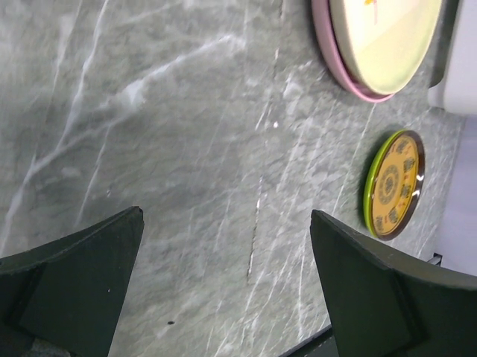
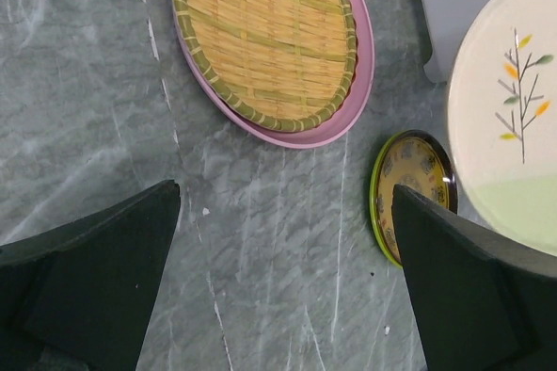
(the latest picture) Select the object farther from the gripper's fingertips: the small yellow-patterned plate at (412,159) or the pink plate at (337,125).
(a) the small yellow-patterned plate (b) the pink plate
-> a
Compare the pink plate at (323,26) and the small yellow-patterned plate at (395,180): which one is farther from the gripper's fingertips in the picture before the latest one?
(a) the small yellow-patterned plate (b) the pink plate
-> a
